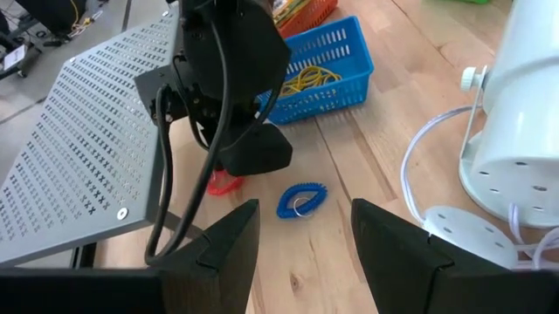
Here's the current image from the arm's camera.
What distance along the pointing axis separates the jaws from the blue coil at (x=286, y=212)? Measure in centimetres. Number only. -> 17.9
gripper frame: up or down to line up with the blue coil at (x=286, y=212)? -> down
